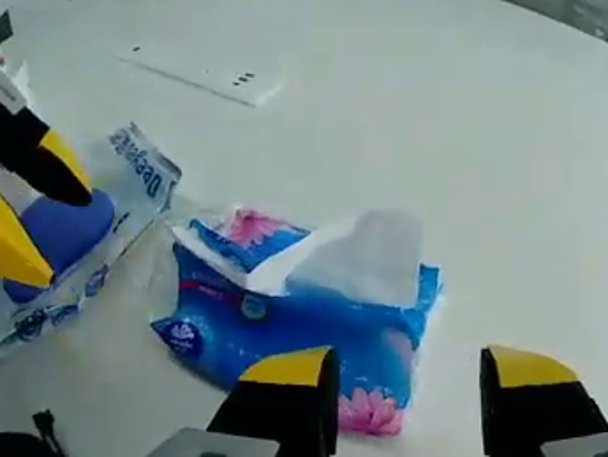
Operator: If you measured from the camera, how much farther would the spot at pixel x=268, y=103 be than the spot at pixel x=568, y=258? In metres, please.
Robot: around 0.121 metres
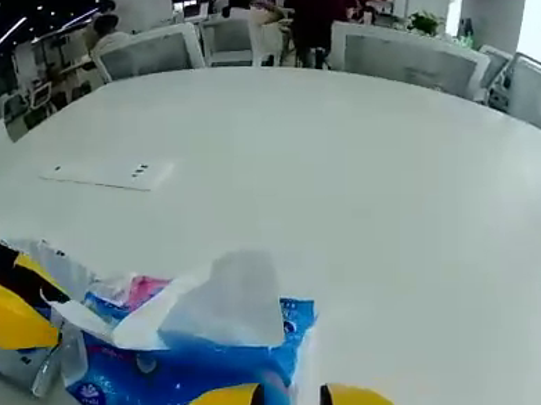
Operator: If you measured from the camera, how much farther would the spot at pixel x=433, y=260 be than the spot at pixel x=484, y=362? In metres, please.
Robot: around 0.103 metres
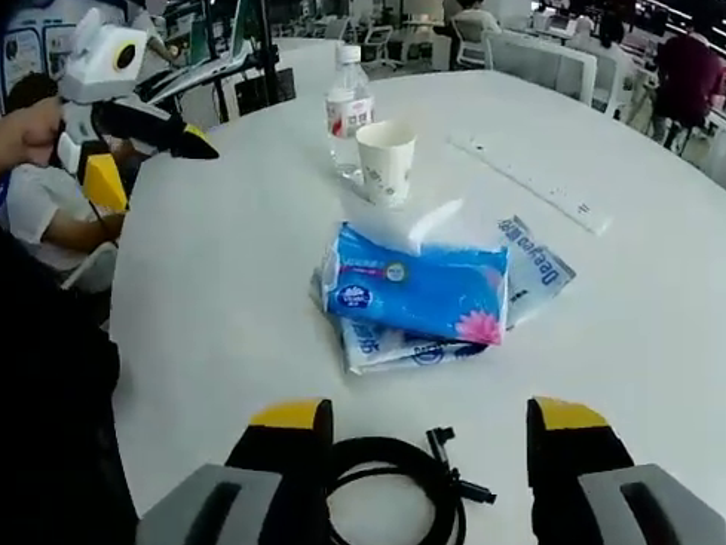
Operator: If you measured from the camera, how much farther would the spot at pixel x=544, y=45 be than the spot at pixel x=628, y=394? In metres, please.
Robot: around 0.521 metres
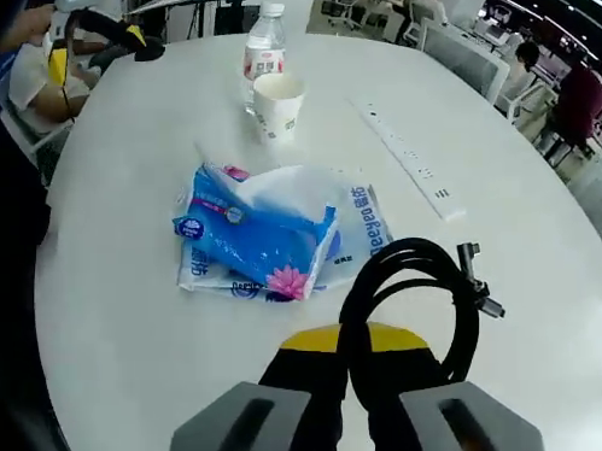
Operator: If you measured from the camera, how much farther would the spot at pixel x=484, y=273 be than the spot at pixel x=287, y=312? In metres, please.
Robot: around 0.042 metres
